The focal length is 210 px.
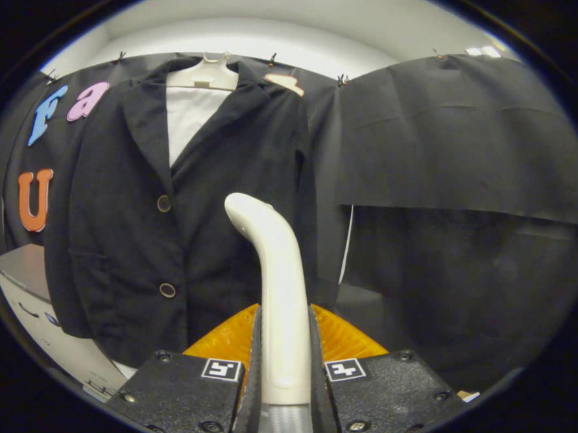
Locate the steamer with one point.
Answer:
[275, 271]

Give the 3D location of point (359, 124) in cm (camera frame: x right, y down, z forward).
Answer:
(28.4, -43.1, 74.2)

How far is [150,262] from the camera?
21.4 cm

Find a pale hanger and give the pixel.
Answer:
(205, 74)

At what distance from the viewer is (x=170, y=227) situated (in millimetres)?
231

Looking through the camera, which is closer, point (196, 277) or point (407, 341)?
point (196, 277)

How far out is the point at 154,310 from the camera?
206 millimetres

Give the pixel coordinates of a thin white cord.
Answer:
[347, 245]

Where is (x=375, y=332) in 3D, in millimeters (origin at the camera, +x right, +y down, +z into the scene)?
(355, 544, 674)

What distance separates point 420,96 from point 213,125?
2.237 feet

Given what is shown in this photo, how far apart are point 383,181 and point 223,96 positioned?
1.840 ft

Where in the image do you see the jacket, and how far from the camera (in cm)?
(173, 207), 23.6 cm

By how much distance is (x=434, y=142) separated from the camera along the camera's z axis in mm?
467

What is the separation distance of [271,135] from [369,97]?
69.4cm

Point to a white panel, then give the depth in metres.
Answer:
(189,118), 0.261 metres

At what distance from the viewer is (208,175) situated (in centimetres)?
26.2

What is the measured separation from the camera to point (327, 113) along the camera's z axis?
0.90 m

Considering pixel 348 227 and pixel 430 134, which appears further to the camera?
pixel 348 227

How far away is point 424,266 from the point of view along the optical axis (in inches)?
21.32

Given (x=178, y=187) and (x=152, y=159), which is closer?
(x=152, y=159)

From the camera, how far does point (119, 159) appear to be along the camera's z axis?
0.21 metres

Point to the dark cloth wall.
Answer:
(464,155)

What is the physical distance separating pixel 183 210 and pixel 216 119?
0.15m
